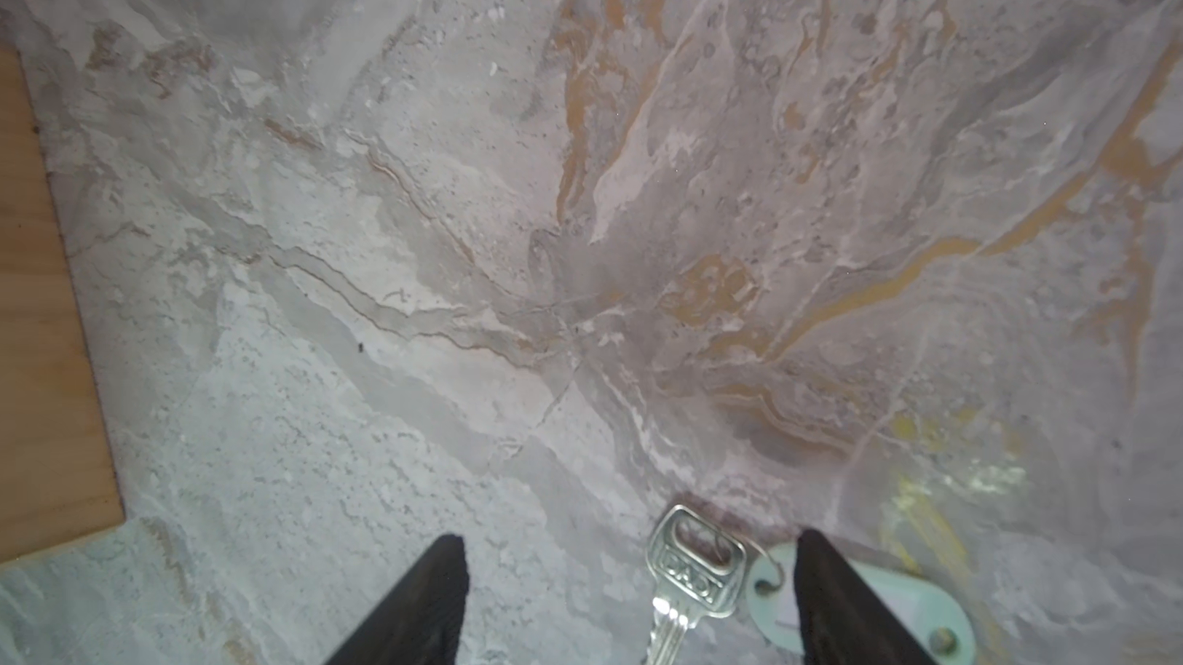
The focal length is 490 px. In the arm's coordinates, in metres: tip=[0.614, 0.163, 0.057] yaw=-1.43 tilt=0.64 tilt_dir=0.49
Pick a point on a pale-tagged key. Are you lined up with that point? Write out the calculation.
Pale-tagged key: pixel (696, 580)
Going straight down, the gripper lands at: (654, 503)
Error right in the image ≈ 0.011 m
Error up in the image ≈ -0.018 m
Image right, in the arm's axes = (cos(yaw), sin(yaw)) = (cos(-1.43), sin(-1.43)) = (0.140, -0.990)
Image up, in the arm's axes = (-sin(yaw), cos(yaw)) = (0.990, 0.140)
Move = error right × image right + error up × image up = 0.011 × (0.140, -0.990) + (-0.018) × (0.990, 0.140) = (-0.016, -0.013) m
New position = tip + move = (0.614, 0.163) + (-0.016, -0.013) = (0.598, 0.150) m
Distance to move = √((-0.016)² + (-0.013)²) = 0.021 m
Lined up (within 0.02 m)? 0.021 ≥ 0.02, so no
